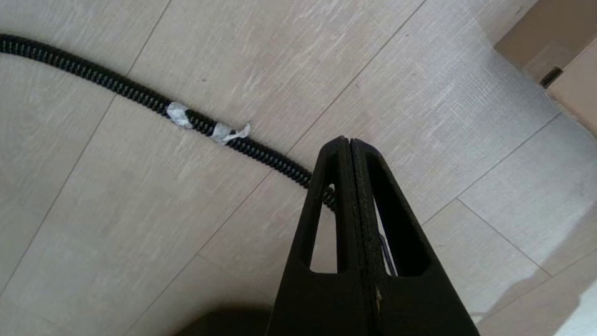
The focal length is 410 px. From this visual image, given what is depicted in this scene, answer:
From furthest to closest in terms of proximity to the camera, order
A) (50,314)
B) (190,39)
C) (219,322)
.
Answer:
(50,314) > (219,322) > (190,39)

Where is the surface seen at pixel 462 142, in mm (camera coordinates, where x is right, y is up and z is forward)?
(194, 31, 472)

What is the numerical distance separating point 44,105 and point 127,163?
12.2 cm

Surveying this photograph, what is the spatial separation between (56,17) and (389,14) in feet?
1.223

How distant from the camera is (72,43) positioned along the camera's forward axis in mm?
476

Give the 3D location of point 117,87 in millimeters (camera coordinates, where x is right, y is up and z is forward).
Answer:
(-212, 94, 476)

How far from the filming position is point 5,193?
59.7 centimetres

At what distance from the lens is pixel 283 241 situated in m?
0.575

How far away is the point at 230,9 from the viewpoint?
43.5 cm

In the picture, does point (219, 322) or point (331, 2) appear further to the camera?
point (219, 322)

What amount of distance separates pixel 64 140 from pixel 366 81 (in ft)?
1.317

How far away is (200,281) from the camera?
2.062 ft

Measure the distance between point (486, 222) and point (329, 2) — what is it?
33.8cm

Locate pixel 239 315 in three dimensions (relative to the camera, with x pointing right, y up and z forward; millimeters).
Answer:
(-90, -222, 611)

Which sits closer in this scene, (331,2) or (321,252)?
(331,2)

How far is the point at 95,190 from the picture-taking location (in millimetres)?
573

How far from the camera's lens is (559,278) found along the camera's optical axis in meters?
0.529

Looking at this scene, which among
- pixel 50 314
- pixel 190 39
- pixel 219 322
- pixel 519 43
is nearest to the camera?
pixel 519 43

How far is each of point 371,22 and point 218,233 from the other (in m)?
0.350

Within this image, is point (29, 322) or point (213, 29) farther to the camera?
point (29, 322)

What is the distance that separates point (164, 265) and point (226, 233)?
0.125 meters

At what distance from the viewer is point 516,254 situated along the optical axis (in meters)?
0.531

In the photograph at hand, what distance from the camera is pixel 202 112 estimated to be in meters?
0.495
